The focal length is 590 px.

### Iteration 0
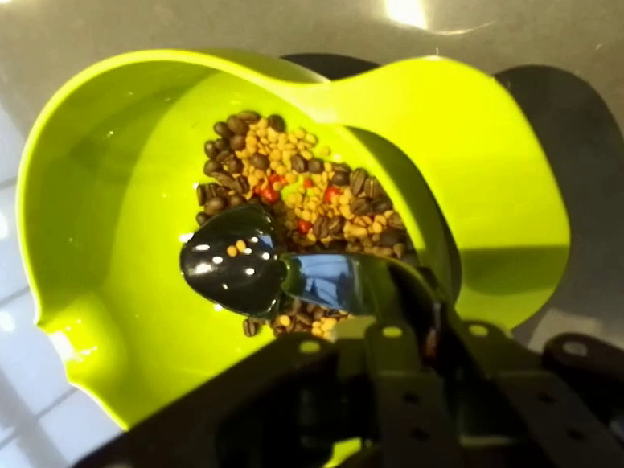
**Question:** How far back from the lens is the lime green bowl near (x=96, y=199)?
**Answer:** ~11.4 inches.

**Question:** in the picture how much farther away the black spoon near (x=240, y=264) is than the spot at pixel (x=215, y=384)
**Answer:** ~6.2 inches.

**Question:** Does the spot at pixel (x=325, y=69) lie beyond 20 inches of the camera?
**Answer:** No.

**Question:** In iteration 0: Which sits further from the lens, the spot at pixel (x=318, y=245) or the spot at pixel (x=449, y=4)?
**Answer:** The spot at pixel (x=318, y=245).

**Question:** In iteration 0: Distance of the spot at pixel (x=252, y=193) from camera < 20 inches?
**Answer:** Yes.


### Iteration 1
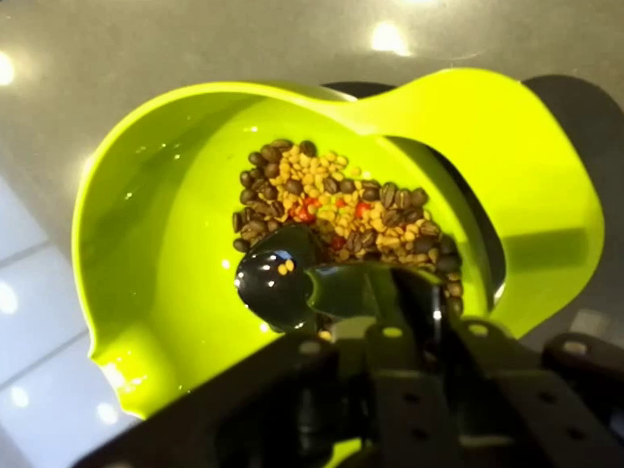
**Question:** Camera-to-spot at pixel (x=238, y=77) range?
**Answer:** ~12.0 inches.

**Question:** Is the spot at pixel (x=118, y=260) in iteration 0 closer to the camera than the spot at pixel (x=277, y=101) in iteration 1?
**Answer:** No.

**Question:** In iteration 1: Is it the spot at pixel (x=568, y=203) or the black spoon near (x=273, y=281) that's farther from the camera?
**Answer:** The black spoon near (x=273, y=281).

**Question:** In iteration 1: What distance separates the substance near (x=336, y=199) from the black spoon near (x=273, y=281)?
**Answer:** ~2.0 inches.

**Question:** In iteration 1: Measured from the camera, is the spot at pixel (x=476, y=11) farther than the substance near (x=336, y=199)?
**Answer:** No.

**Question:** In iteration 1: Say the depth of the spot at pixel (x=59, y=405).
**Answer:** ~18.7 inches.

